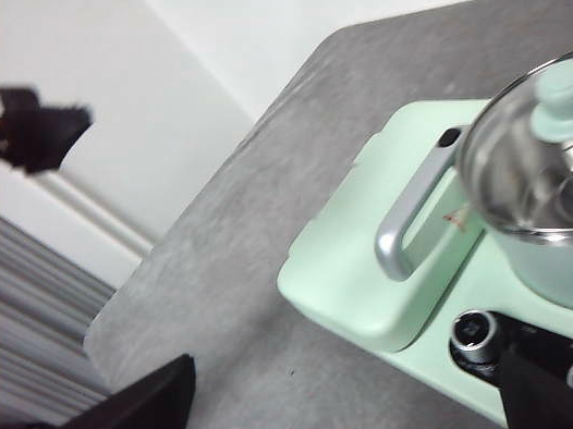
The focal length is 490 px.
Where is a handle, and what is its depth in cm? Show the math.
Location: (394, 262)
Opposite edges: (386, 275), (432, 148)
Span in pixels = sqrt((432 - 386)^2 + (275 - 148)^2) = 135 px
True span ≈ 10.8 cm
Depth = focal length * true span / span in pixels = 490 * 10.8 / 135 = 39.2 cm
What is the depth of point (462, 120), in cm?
45.2
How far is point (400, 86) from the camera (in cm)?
73.0
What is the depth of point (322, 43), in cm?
100.6
